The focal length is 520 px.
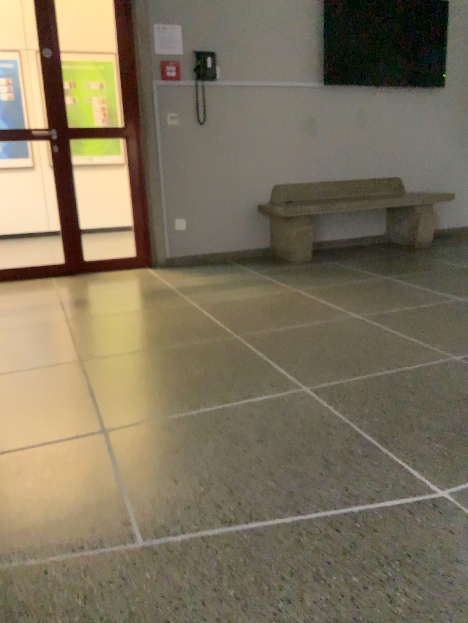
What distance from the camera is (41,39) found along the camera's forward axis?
12.1 ft

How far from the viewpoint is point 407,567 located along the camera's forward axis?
106cm

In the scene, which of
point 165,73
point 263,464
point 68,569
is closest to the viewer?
point 68,569

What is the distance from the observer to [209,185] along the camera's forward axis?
4.37 meters

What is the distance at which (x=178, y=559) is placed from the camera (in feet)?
3.61

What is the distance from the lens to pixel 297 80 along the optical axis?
14.5 feet

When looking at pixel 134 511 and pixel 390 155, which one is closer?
pixel 134 511

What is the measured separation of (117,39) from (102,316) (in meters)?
2.28

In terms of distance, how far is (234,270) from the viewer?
13.3 feet

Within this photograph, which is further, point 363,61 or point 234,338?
point 363,61

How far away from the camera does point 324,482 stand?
134 centimetres

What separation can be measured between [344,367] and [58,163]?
9.41 feet

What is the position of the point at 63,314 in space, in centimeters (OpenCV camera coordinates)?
(-96, 5, 297)

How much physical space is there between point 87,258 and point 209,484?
3.24m

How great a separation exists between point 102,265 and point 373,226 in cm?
234

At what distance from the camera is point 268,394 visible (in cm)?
187

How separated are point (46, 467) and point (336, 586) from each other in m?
0.84

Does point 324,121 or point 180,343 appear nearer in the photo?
point 180,343

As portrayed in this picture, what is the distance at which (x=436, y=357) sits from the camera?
2.13 meters

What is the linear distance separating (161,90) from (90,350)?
8.16 feet

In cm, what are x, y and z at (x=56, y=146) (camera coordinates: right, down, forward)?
(-132, -118, 390)

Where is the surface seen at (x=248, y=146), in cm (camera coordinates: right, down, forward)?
(13, -134, 441)

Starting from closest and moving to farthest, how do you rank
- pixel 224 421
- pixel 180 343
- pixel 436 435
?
1. pixel 436 435
2. pixel 224 421
3. pixel 180 343
